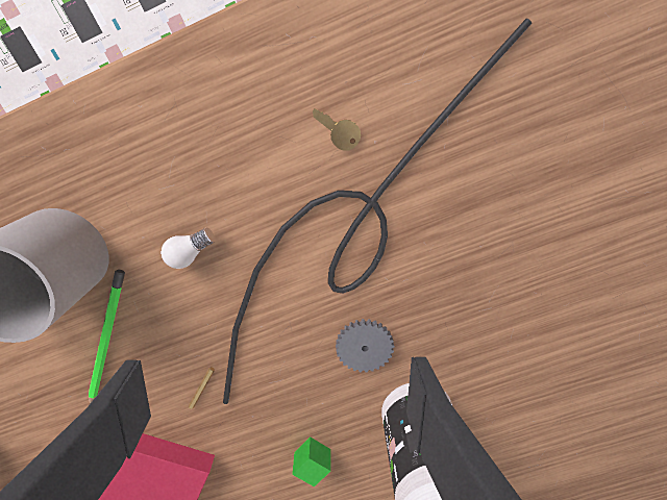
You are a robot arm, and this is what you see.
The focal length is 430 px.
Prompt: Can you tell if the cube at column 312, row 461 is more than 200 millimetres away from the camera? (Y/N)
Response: Y

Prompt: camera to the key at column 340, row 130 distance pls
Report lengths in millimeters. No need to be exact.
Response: 318 millimetres

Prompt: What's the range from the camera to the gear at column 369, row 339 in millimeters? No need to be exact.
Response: 380 millimetres

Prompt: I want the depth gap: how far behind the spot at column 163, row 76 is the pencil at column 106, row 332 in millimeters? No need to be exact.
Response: 69 millimetres

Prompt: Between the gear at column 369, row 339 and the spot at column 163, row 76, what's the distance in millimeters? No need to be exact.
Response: 261 millimetres

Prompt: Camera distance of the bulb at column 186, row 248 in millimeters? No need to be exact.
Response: 331 millimetres

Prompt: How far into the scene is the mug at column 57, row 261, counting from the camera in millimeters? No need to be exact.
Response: 295 millimetres

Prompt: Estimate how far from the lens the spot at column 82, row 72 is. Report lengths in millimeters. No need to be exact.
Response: 944 millimetres

